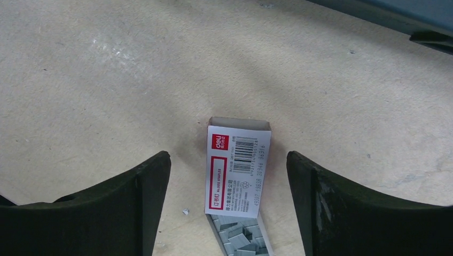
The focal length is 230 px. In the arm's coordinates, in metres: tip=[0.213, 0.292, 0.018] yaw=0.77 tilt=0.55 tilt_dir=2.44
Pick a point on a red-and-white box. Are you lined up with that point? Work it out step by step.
Red-and-white box: at (238, 136)
Where the gripper would land: (228, 155)
Gap right in the image ≈ 0.008 m
Gap up in the image ≈ 0.016 m
Image right, in the arm's axes = (cos(yaw), sin(yaw)) = (cos(0.77), sin(0.77)) = (0.718, 0.696)
Image up, in the arm's axes = (-sin(yaw), cos(yaw)) = (-0.696, 0.718)
Move = gap right × image right + gap up × image up = 0.008 × (0.718, 0.696) + 0.016 × (-0.696, 0.718) = (-0.005, 0.017) m
Target = tip + move = (0.213, 0.292) + (-0.005, 0.017) = (0.208, 0.309) m
Distance to move = √((-0.005)² + 0.017²) = 0.018 m
Lined up (within 0.02 m)? 0.018 < 0.02, so yes
